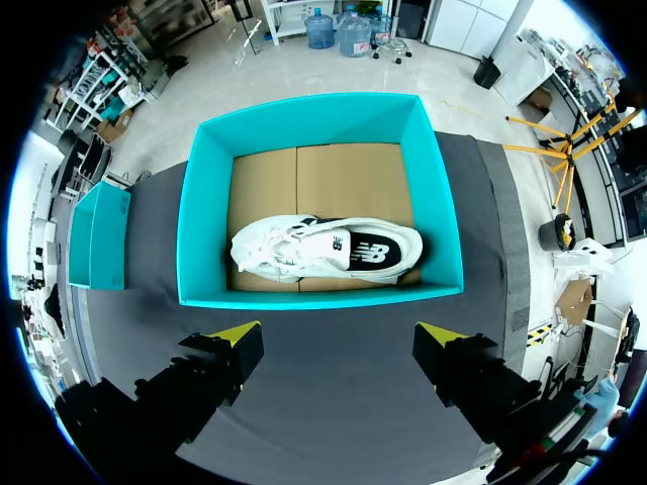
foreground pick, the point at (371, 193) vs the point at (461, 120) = point at (371, 193)
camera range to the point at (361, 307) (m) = 0.355
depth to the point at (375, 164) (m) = 0.380
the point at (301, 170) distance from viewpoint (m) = 0.382
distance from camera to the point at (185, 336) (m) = 0.353
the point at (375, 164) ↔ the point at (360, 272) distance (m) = 0.225
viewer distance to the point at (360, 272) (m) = 0.270
